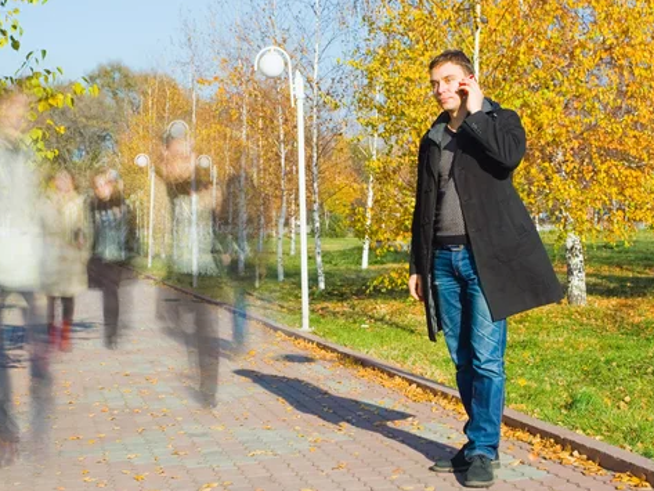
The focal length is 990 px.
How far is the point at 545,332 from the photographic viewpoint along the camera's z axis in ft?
45.5

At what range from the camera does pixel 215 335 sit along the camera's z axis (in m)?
13.9

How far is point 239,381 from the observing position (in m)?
9.21

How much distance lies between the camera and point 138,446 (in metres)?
6.44

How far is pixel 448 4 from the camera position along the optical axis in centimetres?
1454

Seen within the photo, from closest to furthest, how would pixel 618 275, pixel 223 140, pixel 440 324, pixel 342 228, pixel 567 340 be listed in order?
pixel 440 324 < pixel 567 340 < pixel 342 228 < pixel 618 275 < pixel 223 140

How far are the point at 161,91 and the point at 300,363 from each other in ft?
107

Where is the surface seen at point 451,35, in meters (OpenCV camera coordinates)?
(1.82, -3.07, 14.58)

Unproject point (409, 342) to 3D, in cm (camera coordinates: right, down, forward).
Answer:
(104, 121, 1242)

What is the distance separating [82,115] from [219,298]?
4421cm

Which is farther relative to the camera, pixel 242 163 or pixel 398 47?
pixel 242 163

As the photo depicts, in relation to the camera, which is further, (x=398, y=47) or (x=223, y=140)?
(x=223, y=140)

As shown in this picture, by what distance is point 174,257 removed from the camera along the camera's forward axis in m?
35.1

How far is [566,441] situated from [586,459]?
0.27m

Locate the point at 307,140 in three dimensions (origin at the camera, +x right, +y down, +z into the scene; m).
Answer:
(-0.52, -2.81, 26.58)

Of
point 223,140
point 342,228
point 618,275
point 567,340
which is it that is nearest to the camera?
point 567,340

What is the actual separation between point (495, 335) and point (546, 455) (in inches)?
41.4

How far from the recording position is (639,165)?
630 inches

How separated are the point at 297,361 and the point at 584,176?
631 cm

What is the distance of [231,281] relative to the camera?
29.2 meters

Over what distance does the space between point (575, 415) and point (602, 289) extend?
15.2m

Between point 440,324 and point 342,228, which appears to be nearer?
point 440,324

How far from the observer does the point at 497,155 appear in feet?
16.1
